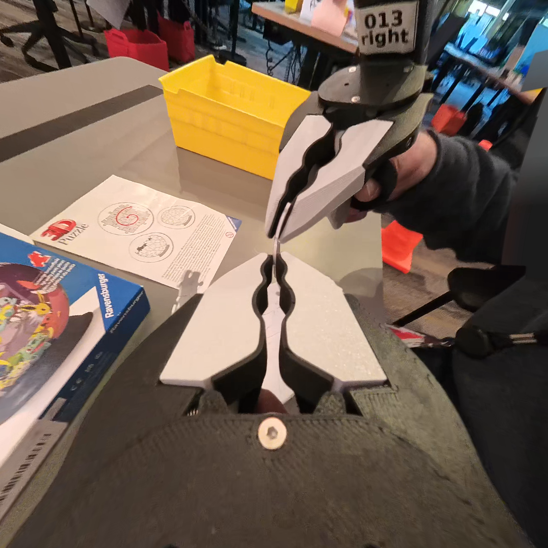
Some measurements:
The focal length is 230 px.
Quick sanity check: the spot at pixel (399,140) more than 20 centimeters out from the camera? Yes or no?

No

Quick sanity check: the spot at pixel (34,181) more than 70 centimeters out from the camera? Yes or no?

No

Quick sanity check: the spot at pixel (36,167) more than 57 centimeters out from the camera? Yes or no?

No

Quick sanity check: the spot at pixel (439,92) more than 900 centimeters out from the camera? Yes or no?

No

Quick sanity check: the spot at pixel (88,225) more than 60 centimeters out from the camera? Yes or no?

No

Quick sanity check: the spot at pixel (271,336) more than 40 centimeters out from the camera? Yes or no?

No

